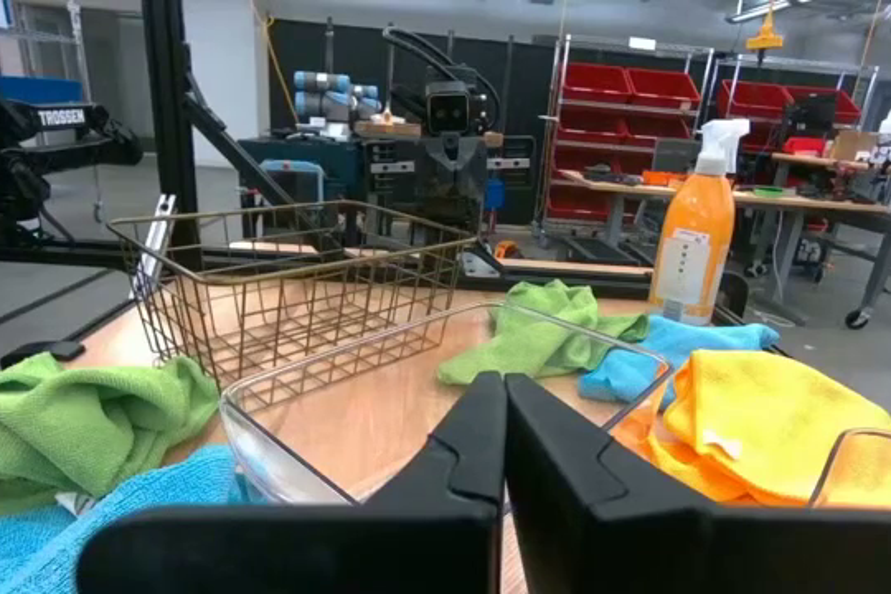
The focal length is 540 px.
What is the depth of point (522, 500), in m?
0.09
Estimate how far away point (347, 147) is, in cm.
261.4
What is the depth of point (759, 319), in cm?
311.9
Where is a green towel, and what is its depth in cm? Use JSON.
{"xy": [43, 429], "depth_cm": 28.5}
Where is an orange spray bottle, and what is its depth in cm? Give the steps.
Location: (700, 216)
Opposite edges: (666, 210), (732, 225)
Apparent size = sqrt((732 - 666)^2 + (225 - 210)^2) = 68 px
Real size: about 7.3 cm
Distance = focal length * real size / apparent size = 540 * 7.3 / 68 = 58.0 cm
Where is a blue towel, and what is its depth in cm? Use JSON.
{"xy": [619, 380], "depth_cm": 49.2}
